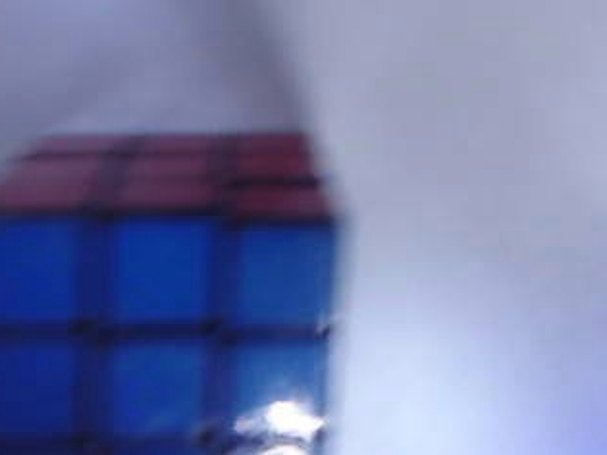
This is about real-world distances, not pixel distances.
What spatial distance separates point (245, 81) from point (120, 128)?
2.8cm

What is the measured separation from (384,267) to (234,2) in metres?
0.069

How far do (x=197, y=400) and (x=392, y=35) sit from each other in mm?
87

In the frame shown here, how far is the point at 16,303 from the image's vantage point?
14.1 cm

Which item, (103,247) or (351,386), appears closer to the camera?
(103,247)

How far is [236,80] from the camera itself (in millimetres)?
187

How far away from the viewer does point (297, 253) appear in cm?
14.1

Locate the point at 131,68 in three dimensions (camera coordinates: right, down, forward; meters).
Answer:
(-0.035, -0.033, 0.185)

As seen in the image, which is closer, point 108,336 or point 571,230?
point 108,336

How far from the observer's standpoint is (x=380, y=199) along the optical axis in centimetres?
19.8

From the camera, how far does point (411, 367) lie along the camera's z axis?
212mm

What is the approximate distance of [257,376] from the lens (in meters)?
0.147

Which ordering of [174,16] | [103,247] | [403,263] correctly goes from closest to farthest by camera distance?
[103,247] < [174,16] < [403,263]

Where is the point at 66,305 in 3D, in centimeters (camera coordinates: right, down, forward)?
(-3.6, 1.2, 14.1)

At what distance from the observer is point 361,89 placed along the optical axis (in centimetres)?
19.0

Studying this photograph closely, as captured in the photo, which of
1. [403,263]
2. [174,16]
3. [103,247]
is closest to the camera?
[103,247]

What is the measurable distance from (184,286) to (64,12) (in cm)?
7.1

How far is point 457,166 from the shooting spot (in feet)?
0.646

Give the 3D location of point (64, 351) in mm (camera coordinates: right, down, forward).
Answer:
(-37, 19, 143)

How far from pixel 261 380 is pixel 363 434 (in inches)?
3.04

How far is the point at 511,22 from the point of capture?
0.614 feet

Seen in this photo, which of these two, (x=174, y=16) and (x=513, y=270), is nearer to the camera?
(x=174, y=16)

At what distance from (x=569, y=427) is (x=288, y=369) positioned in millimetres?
106
